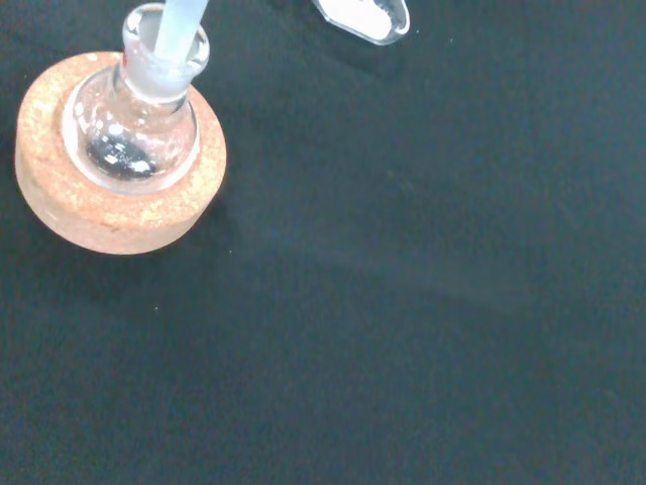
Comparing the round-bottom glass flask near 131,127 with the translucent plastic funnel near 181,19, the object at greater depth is the round-bottom glass flask.
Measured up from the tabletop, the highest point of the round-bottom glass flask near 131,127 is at 90 mm.
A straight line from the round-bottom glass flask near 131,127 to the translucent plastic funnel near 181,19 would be 51 mm long.
